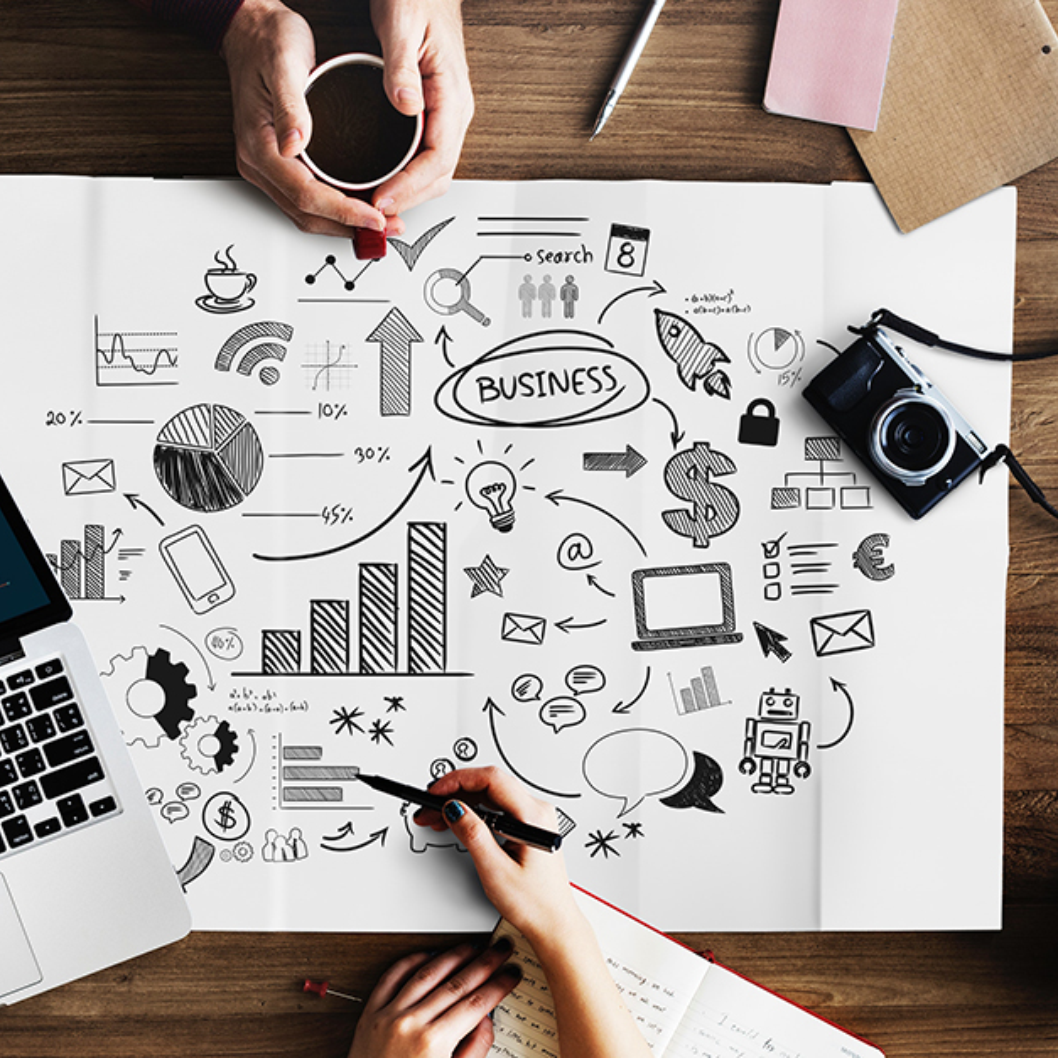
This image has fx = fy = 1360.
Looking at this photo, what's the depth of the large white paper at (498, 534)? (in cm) 86.4 centimeters.
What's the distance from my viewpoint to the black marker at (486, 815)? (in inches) 32.4 inches.
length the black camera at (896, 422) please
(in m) 0.108 meters.
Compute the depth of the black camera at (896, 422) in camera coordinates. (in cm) 85.0 centimeters.
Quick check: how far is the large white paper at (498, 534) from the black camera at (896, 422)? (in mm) 258 millimeters.
